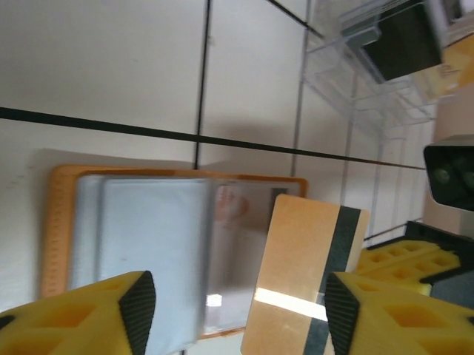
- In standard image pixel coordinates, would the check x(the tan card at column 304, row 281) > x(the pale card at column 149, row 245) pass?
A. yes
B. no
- A
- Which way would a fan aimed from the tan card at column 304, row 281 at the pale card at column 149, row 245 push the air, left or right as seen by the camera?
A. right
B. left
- B
